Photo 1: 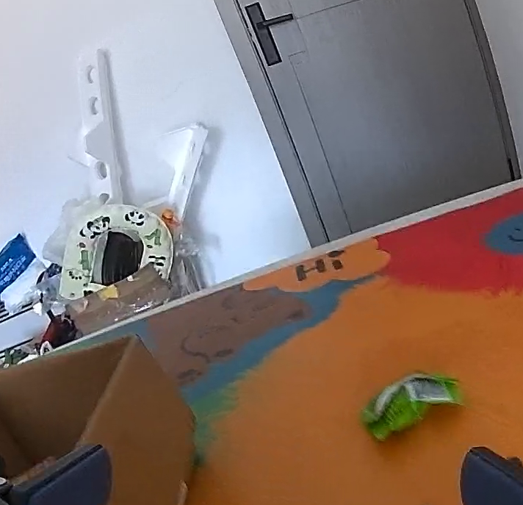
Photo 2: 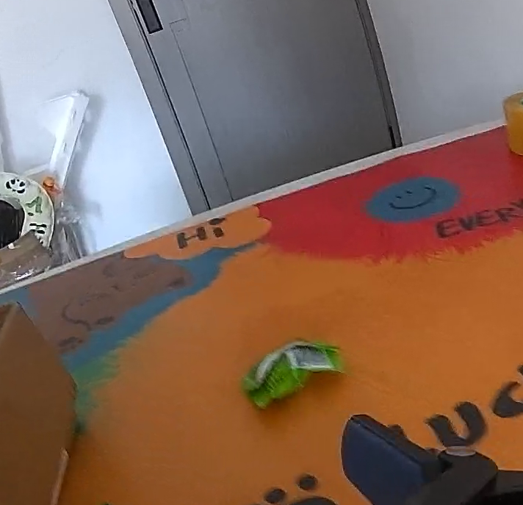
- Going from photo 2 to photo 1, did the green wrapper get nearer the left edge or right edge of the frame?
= right edge
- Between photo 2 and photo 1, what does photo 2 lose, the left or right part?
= left
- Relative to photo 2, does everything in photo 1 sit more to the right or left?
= right
